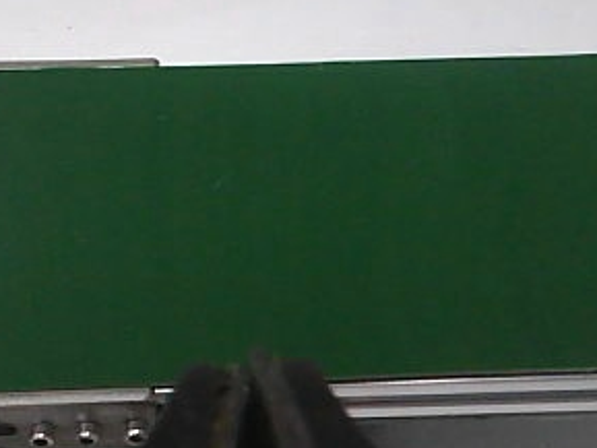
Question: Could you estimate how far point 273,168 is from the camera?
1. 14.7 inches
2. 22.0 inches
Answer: 1.

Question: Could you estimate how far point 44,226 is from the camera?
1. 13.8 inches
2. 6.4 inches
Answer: 1.

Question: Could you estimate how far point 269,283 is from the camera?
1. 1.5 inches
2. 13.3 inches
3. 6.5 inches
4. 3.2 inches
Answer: 2.

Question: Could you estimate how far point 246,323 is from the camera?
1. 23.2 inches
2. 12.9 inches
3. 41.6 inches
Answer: 2.

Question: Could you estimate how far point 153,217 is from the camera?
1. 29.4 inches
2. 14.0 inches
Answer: 2.

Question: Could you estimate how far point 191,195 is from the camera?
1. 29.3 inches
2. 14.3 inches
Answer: 2.

